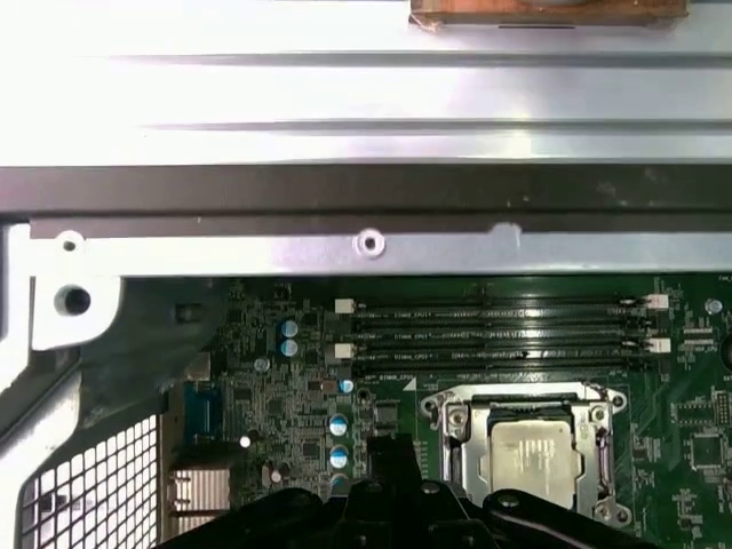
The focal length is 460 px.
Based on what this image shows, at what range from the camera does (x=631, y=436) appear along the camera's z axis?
0.224 metres

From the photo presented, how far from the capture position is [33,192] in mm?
74

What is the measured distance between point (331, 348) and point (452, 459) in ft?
0.258

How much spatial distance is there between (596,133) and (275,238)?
250 mm

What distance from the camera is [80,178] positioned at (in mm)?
74

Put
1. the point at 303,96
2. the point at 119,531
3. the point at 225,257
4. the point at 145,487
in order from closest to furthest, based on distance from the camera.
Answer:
1. the point at 225,257
2. the point at 119,531
3. the point at 145,487
4. the point at 303,96

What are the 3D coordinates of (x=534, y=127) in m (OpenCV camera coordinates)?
(0.098, -0.087, 0.259)

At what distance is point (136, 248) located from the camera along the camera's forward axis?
2.97 inches

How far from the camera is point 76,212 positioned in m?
0.075

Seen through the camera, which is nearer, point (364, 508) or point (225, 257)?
point (225, 257)

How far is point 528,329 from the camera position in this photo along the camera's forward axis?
0.224 metres

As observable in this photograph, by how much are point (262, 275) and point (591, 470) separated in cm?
20.9

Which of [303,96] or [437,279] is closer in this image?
[437,279]

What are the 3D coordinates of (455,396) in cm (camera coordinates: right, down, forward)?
(4.5, 5.7, 22.1)

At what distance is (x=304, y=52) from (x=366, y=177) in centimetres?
21.3

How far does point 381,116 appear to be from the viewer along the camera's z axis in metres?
0.255

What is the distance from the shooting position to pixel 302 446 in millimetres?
219

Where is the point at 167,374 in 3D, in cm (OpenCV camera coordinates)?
(-6.3, 3.1, 14.6)

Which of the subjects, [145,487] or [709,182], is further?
[145,487]

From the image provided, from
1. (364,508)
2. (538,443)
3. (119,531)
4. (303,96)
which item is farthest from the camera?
(303,96)

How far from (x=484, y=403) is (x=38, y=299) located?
19.0cm

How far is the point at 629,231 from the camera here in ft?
0.252

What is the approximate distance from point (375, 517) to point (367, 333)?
0.124 m
